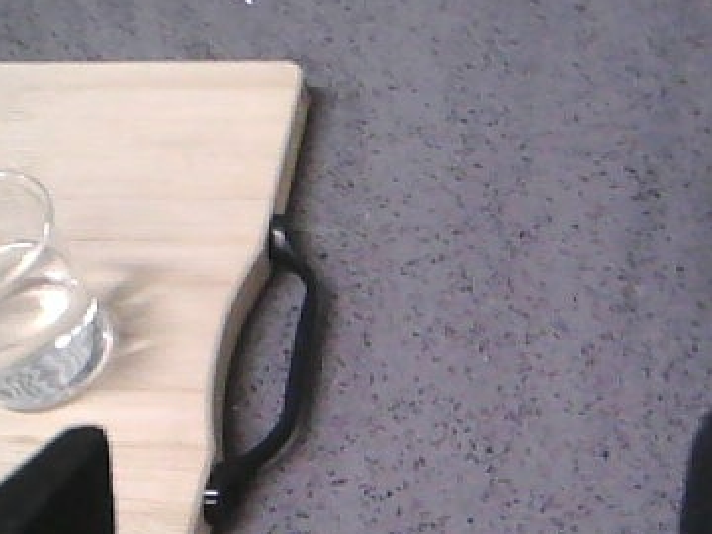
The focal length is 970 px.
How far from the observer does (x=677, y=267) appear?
33.3 centimetres

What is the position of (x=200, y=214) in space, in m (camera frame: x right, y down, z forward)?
(-0.056, -0.019, 0.354)

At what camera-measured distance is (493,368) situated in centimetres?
31.8

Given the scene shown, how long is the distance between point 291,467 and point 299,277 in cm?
7.5

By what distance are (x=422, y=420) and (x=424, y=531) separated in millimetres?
36

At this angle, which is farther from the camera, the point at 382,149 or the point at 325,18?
the point at 325,18

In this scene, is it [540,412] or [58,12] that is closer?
[540,412]

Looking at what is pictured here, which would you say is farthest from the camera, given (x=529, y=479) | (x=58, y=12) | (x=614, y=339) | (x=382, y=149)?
(x=58, y=12)

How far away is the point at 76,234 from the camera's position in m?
0.36

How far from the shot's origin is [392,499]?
294mm

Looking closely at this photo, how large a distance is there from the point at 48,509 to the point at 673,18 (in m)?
0.39

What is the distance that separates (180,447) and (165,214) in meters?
0.10

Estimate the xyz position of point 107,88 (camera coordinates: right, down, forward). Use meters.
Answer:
(-0.103, -0.075, 0.407)

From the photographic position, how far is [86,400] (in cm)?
31.1

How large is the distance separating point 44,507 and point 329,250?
267 millimetres

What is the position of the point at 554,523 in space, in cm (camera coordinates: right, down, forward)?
(5.8, 7.4, 28.2)

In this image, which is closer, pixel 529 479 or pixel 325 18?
pixel 529 479

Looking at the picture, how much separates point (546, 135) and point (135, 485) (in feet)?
0.67

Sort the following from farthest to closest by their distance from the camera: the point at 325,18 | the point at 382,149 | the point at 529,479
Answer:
the point at 325,18, the point at 382,149, the point at 529,479

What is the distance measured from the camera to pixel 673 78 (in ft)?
1.29

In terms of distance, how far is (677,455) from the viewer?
0.951 feet

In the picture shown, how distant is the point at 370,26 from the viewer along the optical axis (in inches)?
17.35

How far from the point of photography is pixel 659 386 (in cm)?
30.5
